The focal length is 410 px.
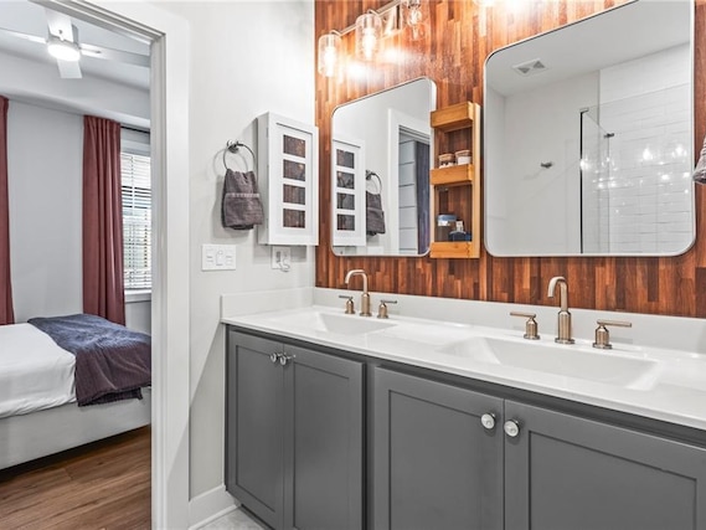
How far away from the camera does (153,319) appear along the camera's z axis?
5.95ft

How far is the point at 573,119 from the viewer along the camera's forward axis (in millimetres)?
1439

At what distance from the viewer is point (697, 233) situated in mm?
1200

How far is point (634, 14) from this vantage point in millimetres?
1313

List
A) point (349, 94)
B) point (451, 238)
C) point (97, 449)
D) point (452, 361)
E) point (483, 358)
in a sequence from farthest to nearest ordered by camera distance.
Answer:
point (97, 449)
point (349, 94)
point (451, 238)
point (483, 358)
point (452, 361)

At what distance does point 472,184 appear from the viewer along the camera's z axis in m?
1.69

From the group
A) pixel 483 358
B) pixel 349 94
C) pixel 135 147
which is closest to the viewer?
pixel 483 358

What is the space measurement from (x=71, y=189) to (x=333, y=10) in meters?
3.28

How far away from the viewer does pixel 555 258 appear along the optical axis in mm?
1484

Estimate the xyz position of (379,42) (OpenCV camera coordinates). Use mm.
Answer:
(130, -1096, 2040)

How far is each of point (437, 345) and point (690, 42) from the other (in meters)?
1.19

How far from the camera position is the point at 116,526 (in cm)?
190

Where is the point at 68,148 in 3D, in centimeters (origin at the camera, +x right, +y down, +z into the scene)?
(-274, -113, 408)

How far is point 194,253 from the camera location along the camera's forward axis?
1837 millimetres

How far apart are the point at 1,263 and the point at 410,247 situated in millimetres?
3681

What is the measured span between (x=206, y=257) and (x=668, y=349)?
5.78ft

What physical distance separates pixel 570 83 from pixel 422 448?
133 centimetres

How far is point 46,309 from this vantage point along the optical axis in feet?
13.0

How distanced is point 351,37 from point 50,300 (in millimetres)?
3685

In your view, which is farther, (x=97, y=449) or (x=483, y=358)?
(x=97, y=449)

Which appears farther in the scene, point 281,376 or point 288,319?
point 288,319

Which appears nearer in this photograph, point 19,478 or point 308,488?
point 308,488

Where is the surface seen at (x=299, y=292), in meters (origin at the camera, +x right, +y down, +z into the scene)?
(-0.29, 0.15, 2.28)
